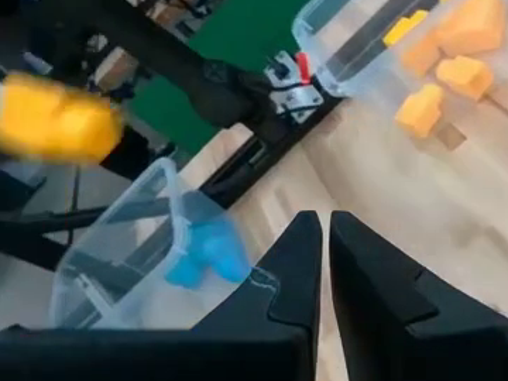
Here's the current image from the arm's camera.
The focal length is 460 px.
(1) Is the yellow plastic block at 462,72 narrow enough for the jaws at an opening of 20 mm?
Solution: No.
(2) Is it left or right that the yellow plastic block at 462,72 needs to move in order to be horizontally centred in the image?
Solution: Left.
